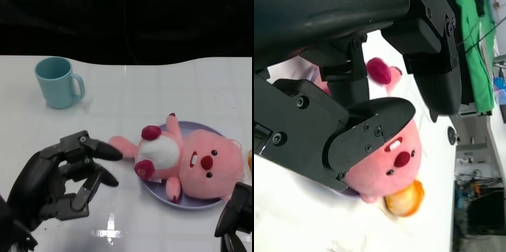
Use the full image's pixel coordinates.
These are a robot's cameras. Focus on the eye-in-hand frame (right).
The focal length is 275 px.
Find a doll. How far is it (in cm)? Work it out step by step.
Position in the image: (390, 159)
Endpoints: (359, 192), (420, 144)
Size in the image = √((420 − 359)² + (192 − 144)²) = 78 px
Real size ≈ 9.7 cm
Distance = focal length × real size ÷ size in the image = 275 × 9.7 ÷ 78 = 34.2 cm
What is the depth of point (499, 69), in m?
1.77
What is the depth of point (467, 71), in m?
1.05
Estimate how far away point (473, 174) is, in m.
2.68
